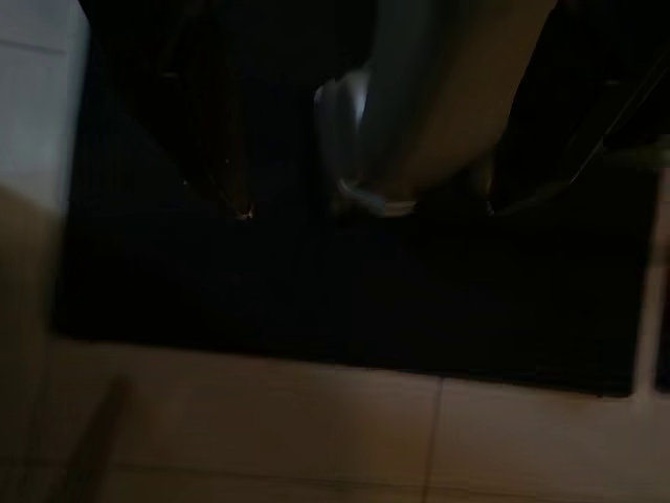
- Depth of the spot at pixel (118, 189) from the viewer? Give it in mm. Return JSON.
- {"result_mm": 480}
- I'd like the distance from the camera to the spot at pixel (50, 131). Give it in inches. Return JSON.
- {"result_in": 19.2}
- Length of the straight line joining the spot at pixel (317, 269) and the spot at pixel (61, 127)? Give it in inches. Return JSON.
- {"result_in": 13.7}
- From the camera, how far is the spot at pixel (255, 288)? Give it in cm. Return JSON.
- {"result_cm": 48.8}
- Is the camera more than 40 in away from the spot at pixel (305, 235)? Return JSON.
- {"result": false}
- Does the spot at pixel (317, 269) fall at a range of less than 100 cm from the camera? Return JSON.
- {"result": true}
